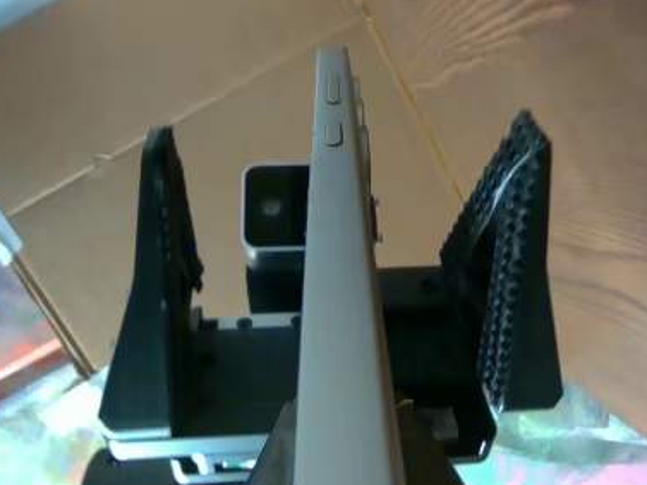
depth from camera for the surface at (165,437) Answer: Approximately 5.9 in.
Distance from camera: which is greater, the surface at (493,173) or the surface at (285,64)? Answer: It's the surface at (285,64).
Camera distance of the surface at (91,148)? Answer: Close to 29.5 in.
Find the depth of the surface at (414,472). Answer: 2.8 in from the camera.
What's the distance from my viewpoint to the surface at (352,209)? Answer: Approximately 4.2 in.
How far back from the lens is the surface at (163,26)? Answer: 29.0 in from the camera.
